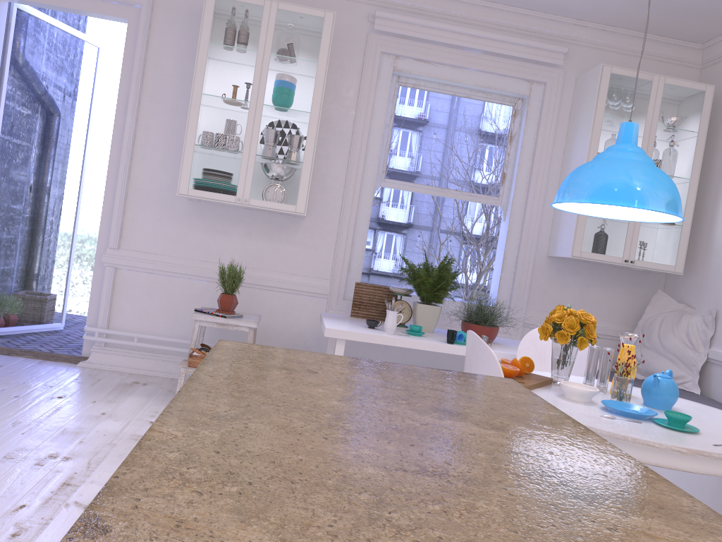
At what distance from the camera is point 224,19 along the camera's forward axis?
3.91m

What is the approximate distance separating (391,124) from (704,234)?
2323mm

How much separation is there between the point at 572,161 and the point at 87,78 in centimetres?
388

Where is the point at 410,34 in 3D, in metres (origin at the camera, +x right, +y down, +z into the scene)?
(0.34, -1.64, 4.34)

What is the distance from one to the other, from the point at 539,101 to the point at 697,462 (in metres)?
3.23

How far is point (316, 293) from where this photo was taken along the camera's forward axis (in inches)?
175

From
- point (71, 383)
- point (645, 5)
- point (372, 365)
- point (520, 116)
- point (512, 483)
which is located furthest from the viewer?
point (520, 116)

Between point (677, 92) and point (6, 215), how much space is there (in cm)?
484

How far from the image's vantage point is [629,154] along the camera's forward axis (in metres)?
2.68

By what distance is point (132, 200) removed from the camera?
4.29 m

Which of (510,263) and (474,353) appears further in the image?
(510,263)

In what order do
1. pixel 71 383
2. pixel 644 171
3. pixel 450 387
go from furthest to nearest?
pixel 71 383, pixel 644 171, pixel 450 387

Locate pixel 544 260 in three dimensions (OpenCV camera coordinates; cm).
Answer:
(135, -8, 461)

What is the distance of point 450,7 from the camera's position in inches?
175

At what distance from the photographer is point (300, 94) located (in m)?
3.98

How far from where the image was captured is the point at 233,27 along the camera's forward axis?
3919 millimetres

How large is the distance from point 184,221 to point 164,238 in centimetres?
18

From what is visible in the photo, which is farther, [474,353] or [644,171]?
[644,171]

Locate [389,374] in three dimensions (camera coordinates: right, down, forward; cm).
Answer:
(6, 20, 123)

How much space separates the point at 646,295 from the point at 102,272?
3.97m

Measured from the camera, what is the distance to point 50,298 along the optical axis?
5.11 meters

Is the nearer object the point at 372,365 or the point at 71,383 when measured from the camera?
the point at 372,365

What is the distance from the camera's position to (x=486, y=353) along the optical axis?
2168 mm
